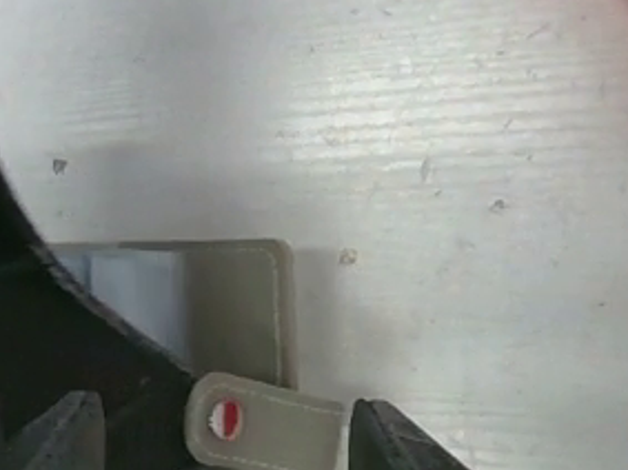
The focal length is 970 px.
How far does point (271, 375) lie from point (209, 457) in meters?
0.034

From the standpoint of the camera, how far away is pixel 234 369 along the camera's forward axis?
0.832 feet

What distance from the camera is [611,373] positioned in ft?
0.845

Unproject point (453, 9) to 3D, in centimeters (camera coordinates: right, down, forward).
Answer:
(3.7, -6.0, 26.6)

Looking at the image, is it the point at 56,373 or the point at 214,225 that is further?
the point at 214,225

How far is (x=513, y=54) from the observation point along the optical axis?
0.863 ft

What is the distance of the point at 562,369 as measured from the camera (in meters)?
0.261

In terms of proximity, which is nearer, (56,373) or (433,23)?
(56,373)

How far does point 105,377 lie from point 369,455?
9.3cm

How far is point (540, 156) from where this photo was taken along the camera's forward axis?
0.262 metres

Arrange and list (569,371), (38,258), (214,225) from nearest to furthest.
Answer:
(38,258) < (569,371) < (214,225)

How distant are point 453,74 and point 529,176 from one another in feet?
0.112

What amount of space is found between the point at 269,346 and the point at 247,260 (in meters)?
0.023

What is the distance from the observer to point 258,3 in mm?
279

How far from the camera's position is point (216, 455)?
22.4cm

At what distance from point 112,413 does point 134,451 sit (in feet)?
0.037

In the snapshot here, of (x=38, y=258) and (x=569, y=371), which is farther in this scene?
(x=569, y=371)

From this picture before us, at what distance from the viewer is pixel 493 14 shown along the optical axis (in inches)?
10.40

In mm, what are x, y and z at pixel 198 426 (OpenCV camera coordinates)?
(-27, 45, 220)

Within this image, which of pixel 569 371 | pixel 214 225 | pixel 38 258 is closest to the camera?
pixel 38 258

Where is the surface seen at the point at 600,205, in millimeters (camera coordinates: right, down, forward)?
(74, -7, 258)

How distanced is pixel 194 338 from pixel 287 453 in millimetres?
42

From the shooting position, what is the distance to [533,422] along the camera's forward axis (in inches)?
10.33
